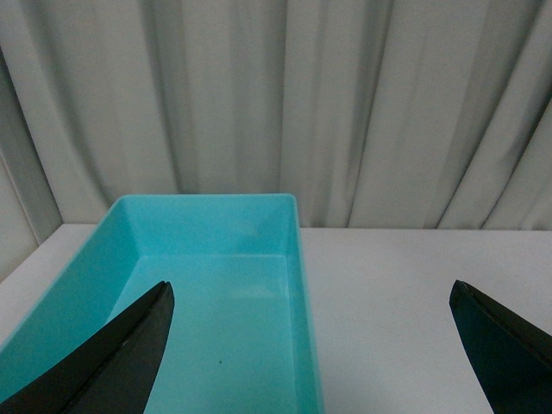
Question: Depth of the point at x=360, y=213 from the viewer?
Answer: It's roughly 22.7 inches from the lens.

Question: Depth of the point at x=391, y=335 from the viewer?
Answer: It's roughly 16.1 inches from the lens.

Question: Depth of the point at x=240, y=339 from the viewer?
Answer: It's roughly 15.5 inches from the lens.

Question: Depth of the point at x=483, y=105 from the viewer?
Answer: It's roughly 19.1 inches from the lens.

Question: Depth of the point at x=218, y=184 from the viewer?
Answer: It's roughly 21.3 inches from the lens.

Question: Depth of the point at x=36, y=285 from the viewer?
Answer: It's roughly 18.8 inches from the lens.

